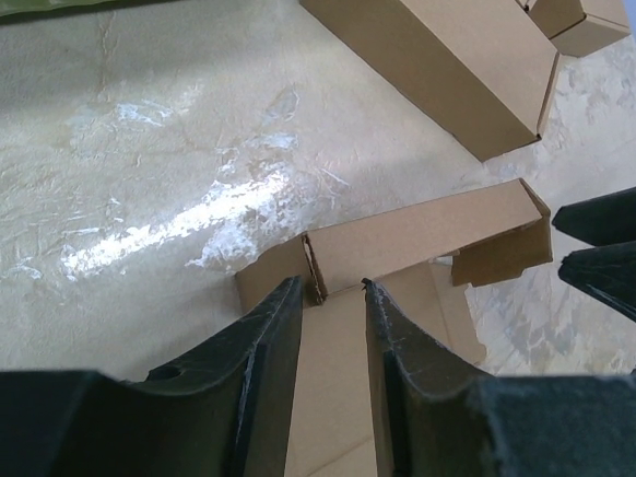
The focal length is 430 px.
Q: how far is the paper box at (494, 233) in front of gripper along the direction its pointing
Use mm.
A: 42
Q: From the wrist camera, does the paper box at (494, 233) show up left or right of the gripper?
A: right
